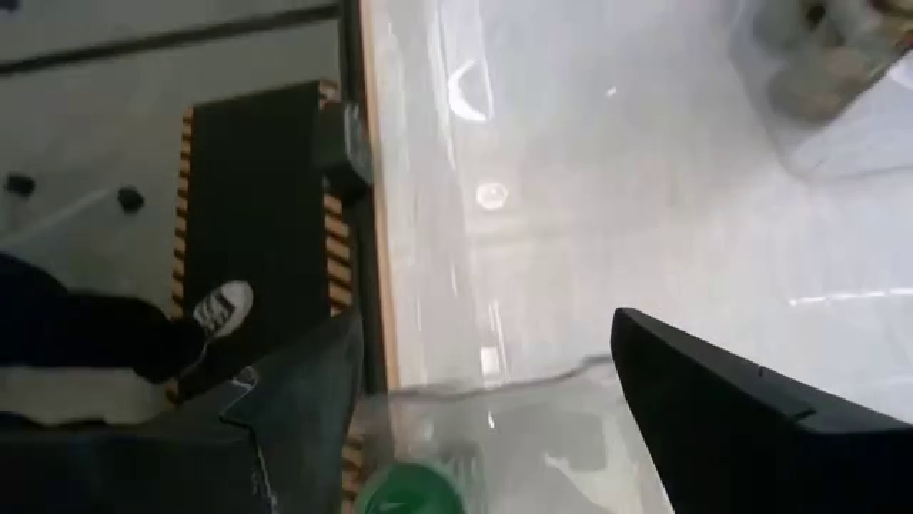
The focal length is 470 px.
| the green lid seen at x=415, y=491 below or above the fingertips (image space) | Below |
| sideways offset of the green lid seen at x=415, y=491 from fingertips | Left: 2.5 centimeters |
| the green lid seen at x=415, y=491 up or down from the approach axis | Down |
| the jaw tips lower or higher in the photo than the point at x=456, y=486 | Higher |
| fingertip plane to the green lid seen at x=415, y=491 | 4.3 centimeters |
